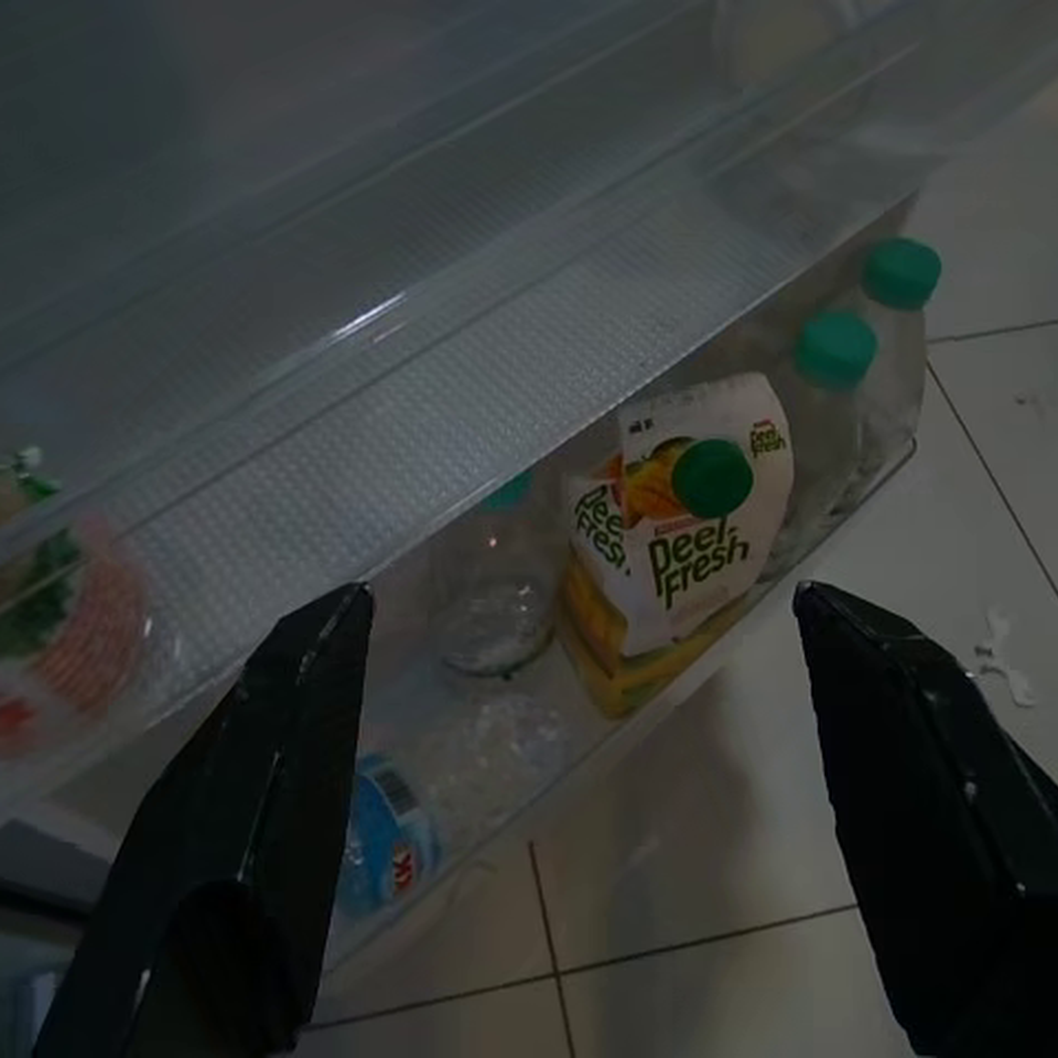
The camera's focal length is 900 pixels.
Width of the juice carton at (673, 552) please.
The width across the juice carton at (673, 552) works out to 7.4cm.

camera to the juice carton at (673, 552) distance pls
Relative to the camera, the juice carton at (673, 552) sits at a depth of 31.6cm.

